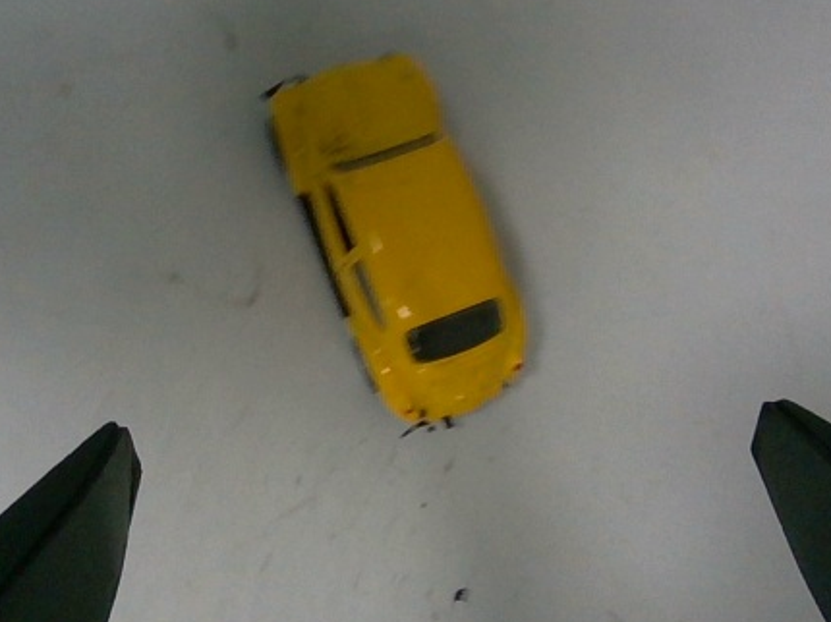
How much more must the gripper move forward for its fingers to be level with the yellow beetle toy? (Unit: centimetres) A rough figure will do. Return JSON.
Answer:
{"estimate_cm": 9}
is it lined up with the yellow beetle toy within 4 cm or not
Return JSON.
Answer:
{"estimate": true}
